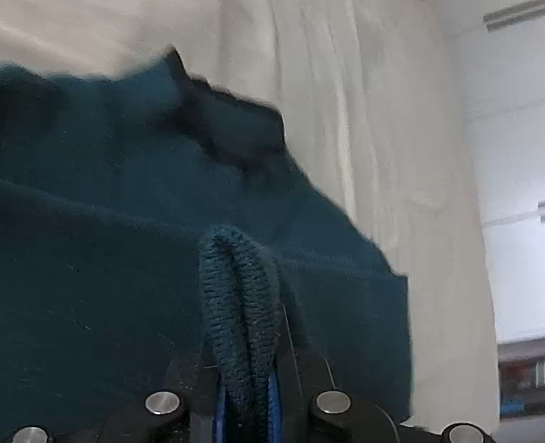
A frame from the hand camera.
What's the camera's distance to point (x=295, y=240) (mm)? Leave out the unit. 317
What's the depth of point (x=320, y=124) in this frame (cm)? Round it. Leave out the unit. 41
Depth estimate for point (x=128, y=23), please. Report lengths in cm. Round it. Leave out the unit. 23
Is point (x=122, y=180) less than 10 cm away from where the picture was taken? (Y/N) N
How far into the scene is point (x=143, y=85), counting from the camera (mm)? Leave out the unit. 219
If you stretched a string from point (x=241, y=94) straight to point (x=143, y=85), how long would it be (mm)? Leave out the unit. 103
